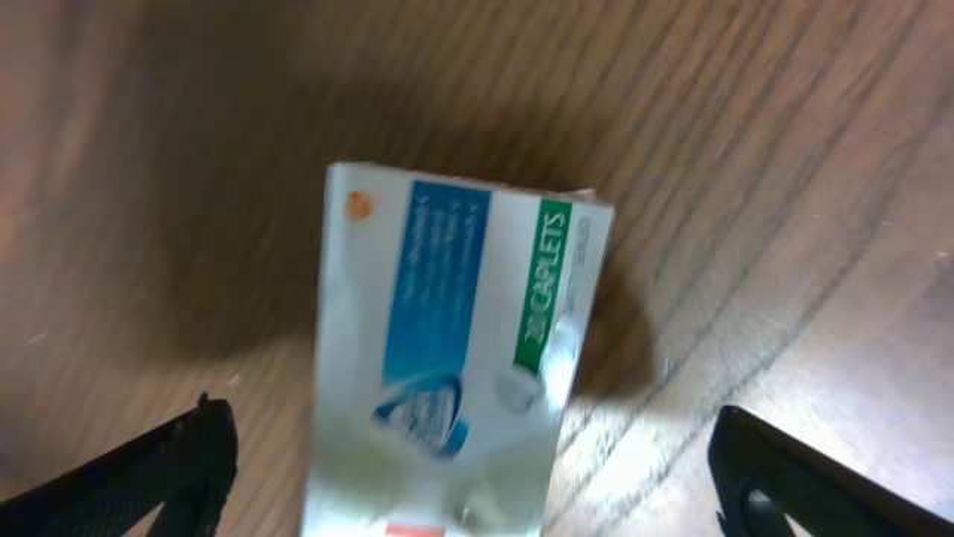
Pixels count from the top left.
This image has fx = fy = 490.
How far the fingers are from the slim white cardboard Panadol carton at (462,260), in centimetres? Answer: 3.8
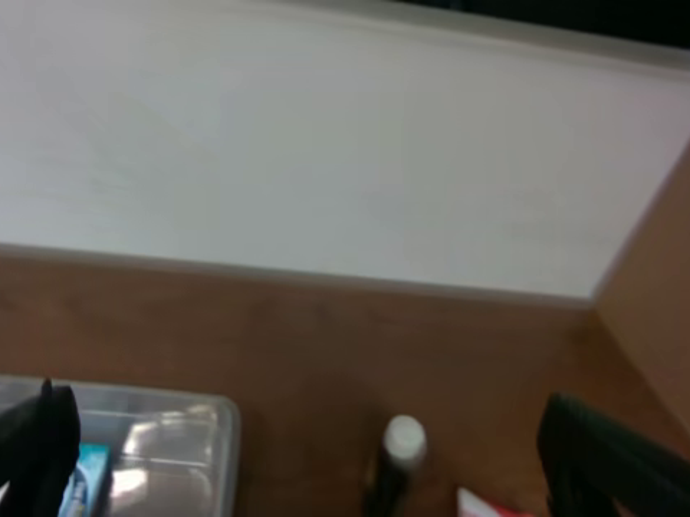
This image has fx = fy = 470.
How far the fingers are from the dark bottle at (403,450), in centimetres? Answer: 32.5
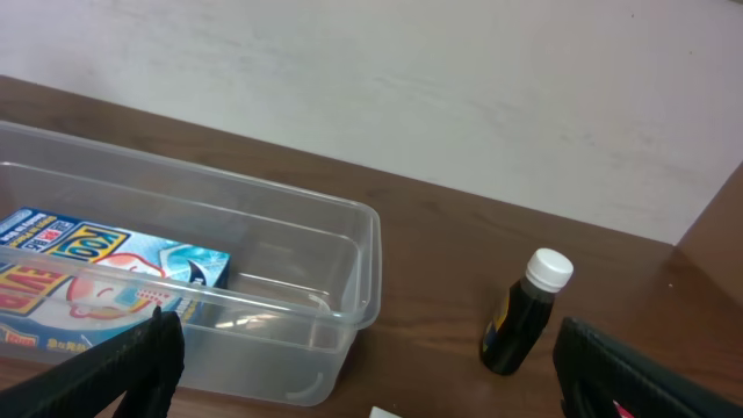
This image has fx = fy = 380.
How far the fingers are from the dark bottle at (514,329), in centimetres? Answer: 24.2
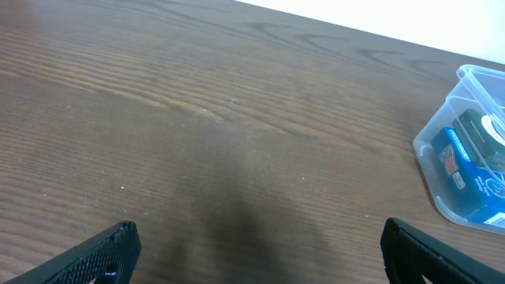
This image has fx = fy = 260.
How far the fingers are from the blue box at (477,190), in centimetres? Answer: 22.2
